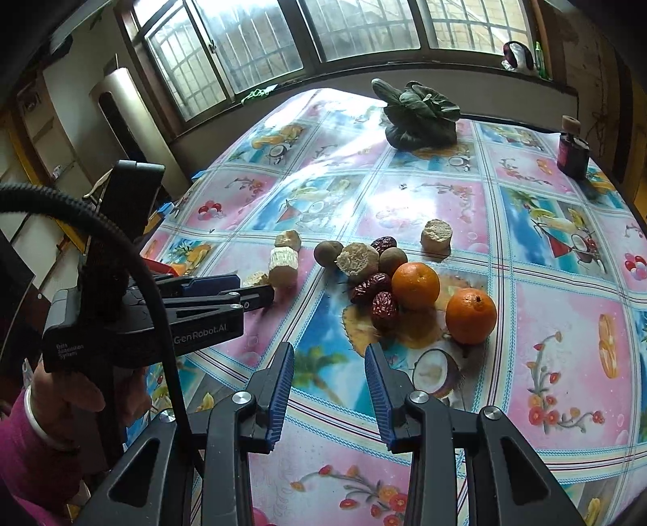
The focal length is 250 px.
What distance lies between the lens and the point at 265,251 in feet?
0.855

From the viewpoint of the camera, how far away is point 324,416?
0.464ft

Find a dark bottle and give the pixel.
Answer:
(572, 148)

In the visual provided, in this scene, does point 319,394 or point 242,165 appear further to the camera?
point 242,165

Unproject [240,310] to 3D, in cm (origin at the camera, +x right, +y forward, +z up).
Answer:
(-4.9, 13.7, -1.3)

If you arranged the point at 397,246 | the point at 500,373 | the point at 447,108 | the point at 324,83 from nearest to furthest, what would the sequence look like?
the point at 500,373 < the point at 397,246 < the point at 447,108 < the point at 324,83

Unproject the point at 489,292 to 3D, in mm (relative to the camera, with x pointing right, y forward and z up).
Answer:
(123, 158, -3)

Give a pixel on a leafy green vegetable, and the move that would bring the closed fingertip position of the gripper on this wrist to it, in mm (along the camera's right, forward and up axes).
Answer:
(421, 115), offset (146, 168, 301)

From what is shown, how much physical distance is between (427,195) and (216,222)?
298 millimetres

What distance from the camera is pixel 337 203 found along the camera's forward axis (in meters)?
0.276

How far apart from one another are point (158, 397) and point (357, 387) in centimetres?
18.5

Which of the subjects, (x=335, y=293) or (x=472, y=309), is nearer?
(x=472, y=309)

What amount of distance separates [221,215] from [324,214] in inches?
7.27

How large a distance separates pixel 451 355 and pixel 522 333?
2.25 inches

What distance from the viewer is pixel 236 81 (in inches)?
47.08

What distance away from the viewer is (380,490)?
0.338 ft

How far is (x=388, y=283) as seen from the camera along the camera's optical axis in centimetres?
17.4

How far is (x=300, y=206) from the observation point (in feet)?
0.972

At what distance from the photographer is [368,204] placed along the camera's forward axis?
0.260 metres
